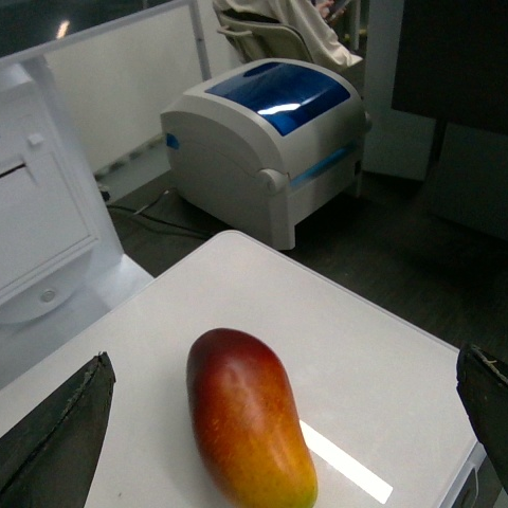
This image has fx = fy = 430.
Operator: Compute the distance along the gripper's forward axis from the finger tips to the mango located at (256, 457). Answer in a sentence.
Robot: Along the gripper's pointing direction, the mango located at (256, 457) lies ahead of the fingertips by 2.4 inches.
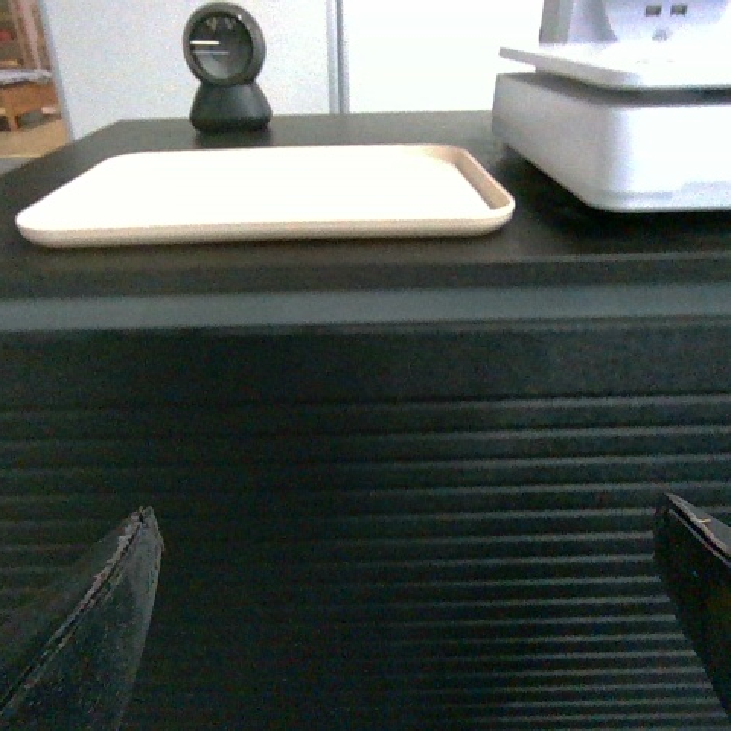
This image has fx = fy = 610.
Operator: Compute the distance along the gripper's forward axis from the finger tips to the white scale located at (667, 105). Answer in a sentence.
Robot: Along the gripper's pointing direction, the white scale located at (667, 105) lies ahead of the fingertips by 10.3 inches.
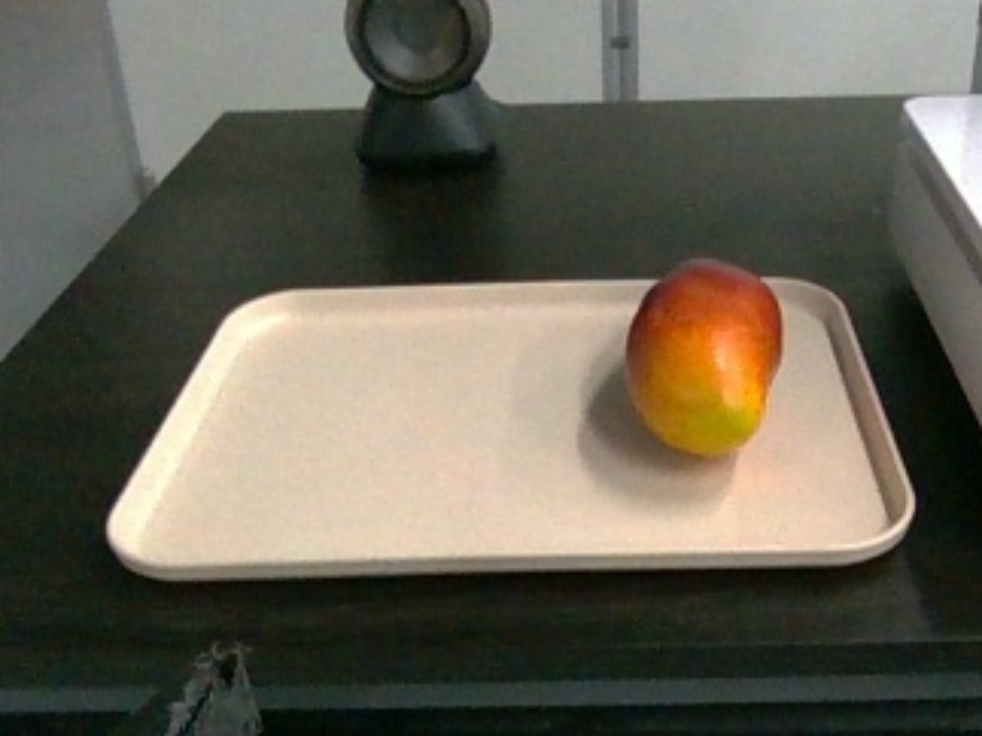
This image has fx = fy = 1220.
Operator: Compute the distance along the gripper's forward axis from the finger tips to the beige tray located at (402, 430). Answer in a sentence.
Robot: Along the gripper's pointing direction, the beige tray located at (402, 430) lies ahead of the fingertips by 14.5 inches.
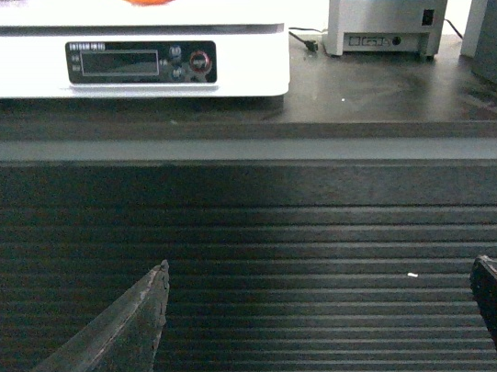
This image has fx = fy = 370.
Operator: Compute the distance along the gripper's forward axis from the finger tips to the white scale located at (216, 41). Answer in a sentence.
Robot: Along the gripper's pointing direction, the white scale located at (216, 41) lies ahead of the fingertips by 10.2 inches.
